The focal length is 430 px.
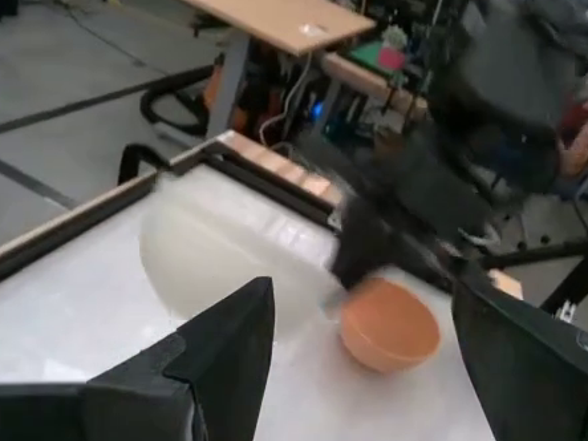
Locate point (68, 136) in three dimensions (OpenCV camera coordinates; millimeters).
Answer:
(-1184, -444, 2341)

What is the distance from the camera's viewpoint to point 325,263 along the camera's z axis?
2.589ft

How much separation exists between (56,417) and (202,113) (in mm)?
3201

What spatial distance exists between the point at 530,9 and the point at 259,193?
0.698 meters

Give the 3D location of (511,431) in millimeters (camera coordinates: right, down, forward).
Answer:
(41, 39, 77)

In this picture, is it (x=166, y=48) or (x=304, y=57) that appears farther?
(x=166, y=48)

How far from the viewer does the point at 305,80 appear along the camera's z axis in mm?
2932

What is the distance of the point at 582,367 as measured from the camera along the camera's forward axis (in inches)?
2.32

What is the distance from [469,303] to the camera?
3.67 inches

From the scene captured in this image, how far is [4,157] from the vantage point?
202.2cm

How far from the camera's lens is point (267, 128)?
297.3 centimetres

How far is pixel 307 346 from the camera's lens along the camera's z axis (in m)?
0.614

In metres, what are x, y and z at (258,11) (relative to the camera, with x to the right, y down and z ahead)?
(-0.199, -1.182, 2.448)

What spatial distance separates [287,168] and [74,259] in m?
0.540

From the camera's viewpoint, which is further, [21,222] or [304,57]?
[304,57]

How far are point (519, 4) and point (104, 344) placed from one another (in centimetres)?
52.4

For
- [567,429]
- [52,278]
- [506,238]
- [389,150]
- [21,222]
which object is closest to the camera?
[567,429]

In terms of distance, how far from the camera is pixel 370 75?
2329 millimetres

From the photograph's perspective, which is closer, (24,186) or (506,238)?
(24,186)

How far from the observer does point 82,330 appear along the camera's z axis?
52.0 centimetres

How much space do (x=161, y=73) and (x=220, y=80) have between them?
115.7 cm

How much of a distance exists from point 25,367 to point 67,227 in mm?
215

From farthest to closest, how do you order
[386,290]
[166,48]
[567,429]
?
[166,48]
[386,290]
[567,429]
